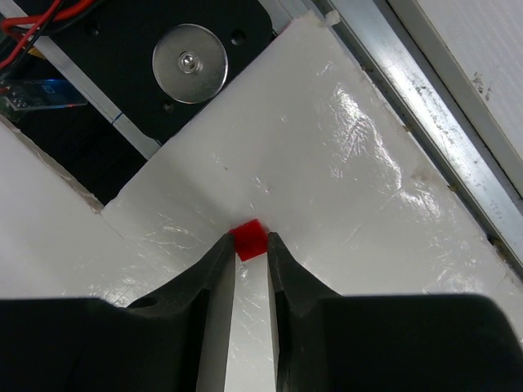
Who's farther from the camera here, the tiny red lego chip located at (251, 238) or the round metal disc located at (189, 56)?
the tiny red lego chip
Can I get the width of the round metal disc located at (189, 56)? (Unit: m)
0.030 m
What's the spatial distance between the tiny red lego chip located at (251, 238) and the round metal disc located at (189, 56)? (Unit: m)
0.082 m
